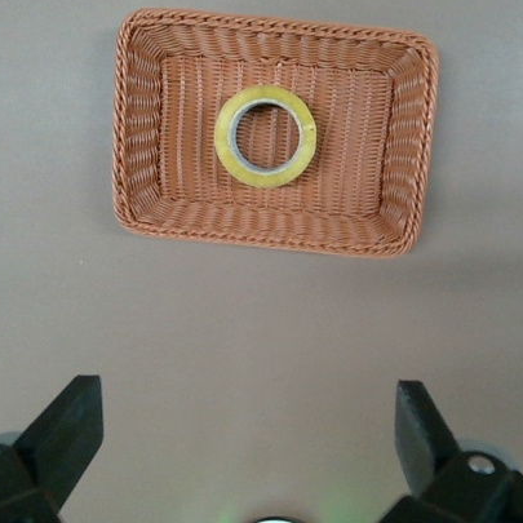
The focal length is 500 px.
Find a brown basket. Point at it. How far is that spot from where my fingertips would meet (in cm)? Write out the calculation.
Where the fingertips would meet: pixel (250, 407), depth: about 16.4 cm
Brown basket: pixel (364, 80), depth: about 58.9 cm
Ahead = object depth - fingertip depth = 58.9 - 16.4 = 42.5 cm
Right of the fingertips: about 10.8 cm
Down from the fingertips: about -22.5 cm
Total distance = sqrt(ahead^2 + right^2 + down^2) = sqrt(42.5^2 + 10.8^2 + (-22.5)^2) = 49.3 cm
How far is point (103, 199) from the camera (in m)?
0.625
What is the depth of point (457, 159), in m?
0.607
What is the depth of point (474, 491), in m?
0.097
